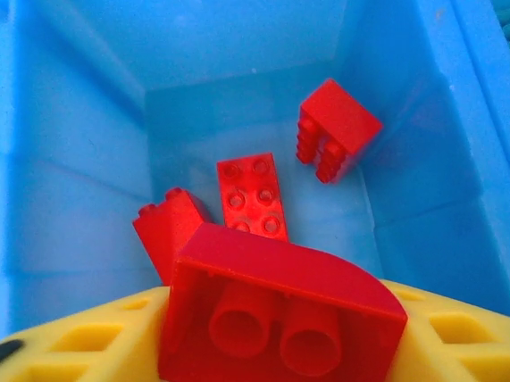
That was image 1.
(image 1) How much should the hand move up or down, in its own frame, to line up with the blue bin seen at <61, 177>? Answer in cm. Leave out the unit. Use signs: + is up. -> 1.5
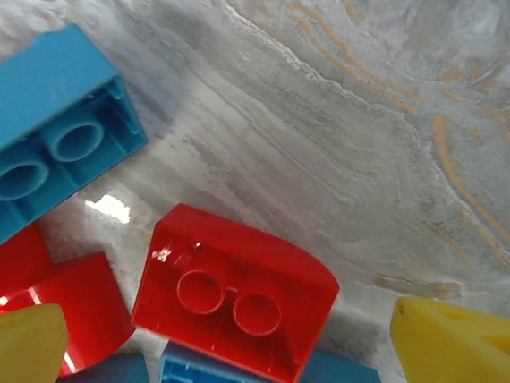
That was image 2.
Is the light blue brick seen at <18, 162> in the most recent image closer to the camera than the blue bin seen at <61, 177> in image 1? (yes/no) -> Yes
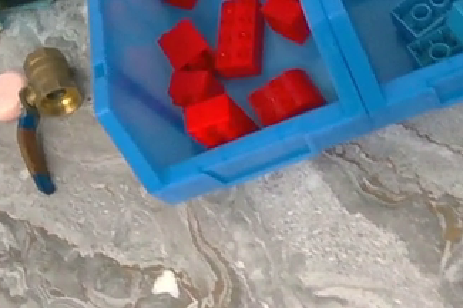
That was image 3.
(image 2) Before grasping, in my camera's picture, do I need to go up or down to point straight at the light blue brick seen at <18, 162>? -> up
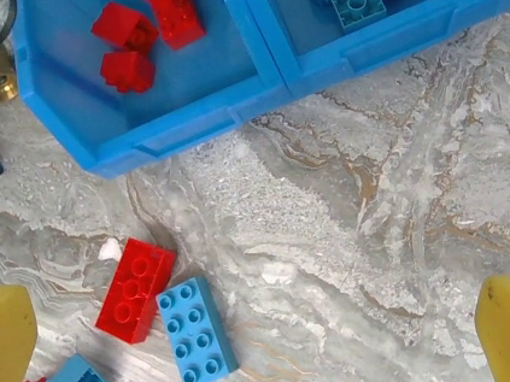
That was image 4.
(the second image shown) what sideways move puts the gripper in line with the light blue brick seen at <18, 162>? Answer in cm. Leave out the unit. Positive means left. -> 4.7
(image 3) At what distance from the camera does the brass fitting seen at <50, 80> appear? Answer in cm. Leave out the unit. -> 47.8
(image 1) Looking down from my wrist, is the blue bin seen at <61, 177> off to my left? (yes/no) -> Yes
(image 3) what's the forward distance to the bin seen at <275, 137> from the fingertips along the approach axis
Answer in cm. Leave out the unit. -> 23.5
